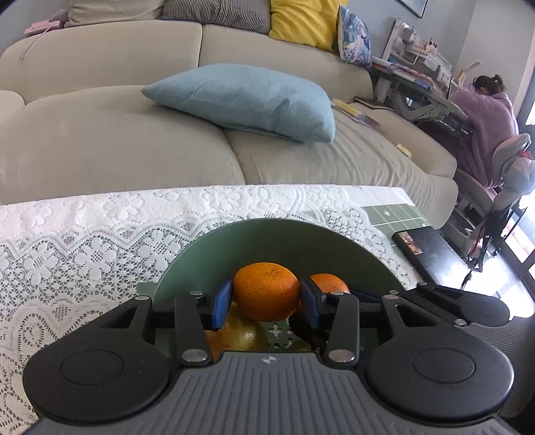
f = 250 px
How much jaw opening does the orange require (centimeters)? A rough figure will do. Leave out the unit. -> 4
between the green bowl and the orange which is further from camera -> green bowl
